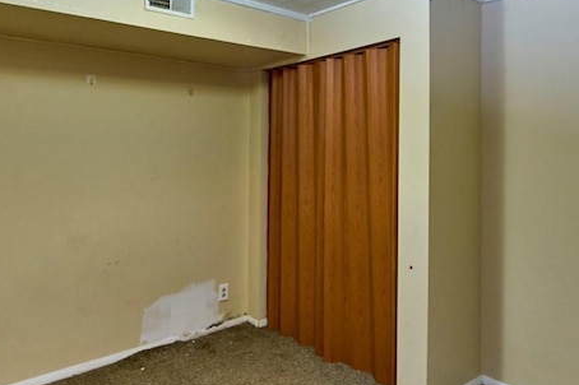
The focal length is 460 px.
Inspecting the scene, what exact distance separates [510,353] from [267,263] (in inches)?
65.9

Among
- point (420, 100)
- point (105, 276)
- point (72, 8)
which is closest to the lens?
point (72, 8)

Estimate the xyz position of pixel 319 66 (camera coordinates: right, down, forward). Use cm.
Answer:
(19, -80, 298)

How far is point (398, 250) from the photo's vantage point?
98.1 inches

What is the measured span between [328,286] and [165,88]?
168 cm

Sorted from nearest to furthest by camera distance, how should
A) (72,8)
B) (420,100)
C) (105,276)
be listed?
(72,8) < (420,100) < (105,276)

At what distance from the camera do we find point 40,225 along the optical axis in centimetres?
251

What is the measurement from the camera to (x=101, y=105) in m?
2.71

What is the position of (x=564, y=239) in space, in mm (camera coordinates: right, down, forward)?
(1381, 237, 2436)

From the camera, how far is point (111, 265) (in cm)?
280

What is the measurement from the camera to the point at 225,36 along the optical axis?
2.51 meters

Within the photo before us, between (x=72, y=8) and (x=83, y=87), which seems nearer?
(x=72, y=8)

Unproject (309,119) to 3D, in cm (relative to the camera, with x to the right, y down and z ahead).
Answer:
(12, -48, 305)

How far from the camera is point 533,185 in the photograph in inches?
99.6

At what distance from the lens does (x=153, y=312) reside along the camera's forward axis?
3.02 metres

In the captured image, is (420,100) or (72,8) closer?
(72,8)

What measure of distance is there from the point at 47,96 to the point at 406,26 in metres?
1.98

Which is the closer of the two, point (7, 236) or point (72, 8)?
point (72, 8)

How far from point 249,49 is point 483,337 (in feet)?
7.14

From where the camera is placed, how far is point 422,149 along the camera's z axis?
2338 mm

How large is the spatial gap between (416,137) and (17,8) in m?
1.92

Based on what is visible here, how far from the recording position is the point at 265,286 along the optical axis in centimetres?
350

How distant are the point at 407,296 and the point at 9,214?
219cm
